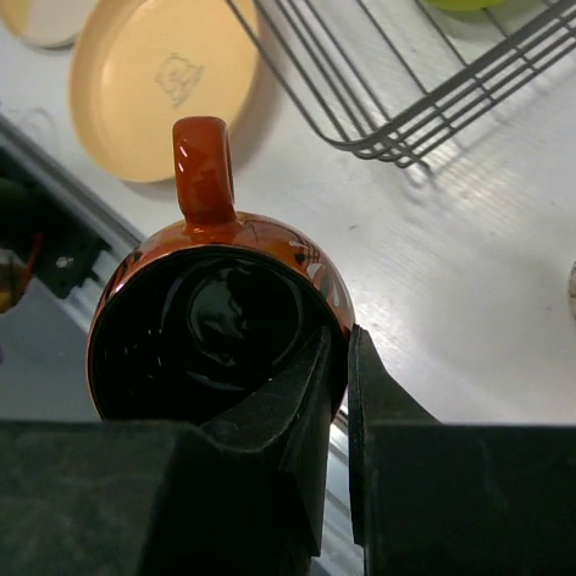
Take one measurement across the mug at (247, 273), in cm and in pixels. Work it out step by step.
Real span: about 6.3 cm
Opposite edges: (119, 265), (341, 279)
Span in the image = sqrt((341 - 119)^2 + (279 - 265)^2) = 222 px
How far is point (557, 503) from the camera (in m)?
0.03
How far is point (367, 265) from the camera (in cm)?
34.8
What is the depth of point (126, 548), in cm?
2.9
